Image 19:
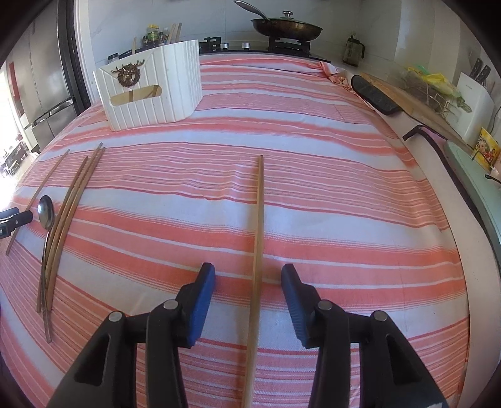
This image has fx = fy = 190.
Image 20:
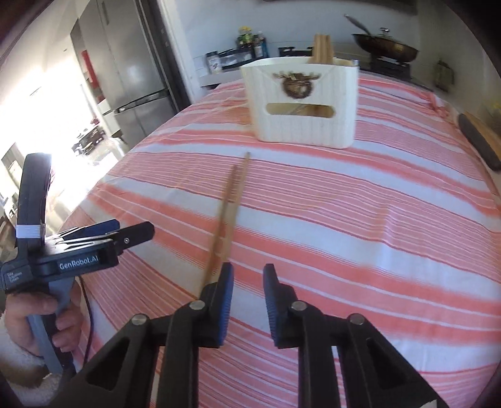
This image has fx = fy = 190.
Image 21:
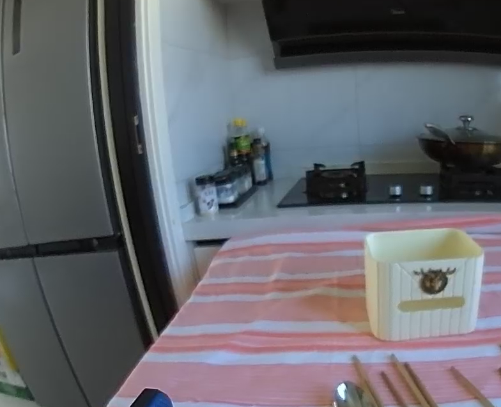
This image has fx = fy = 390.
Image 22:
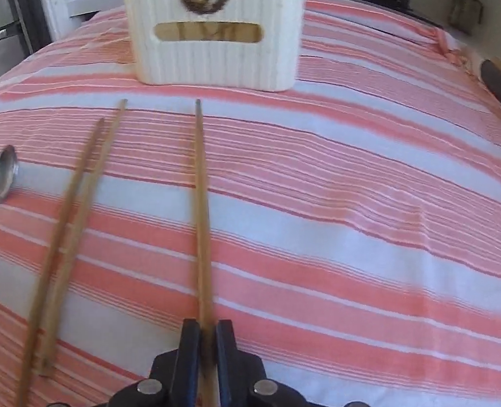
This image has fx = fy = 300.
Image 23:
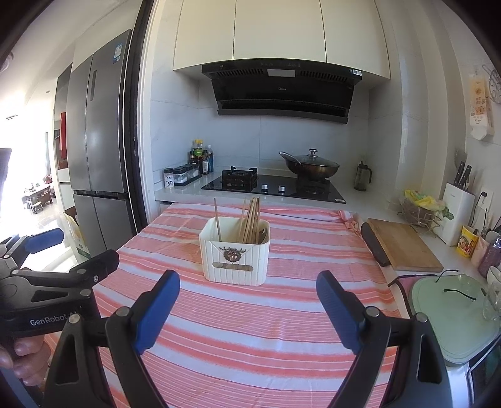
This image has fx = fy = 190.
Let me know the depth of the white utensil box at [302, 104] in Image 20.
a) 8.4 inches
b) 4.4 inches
a

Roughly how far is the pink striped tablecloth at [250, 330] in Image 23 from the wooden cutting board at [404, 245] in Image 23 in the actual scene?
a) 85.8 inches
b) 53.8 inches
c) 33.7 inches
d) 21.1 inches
d

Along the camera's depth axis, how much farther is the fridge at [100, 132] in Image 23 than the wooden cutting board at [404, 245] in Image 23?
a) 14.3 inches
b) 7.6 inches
a

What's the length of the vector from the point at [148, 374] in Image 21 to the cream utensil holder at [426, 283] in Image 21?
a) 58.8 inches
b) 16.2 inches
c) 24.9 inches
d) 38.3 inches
b

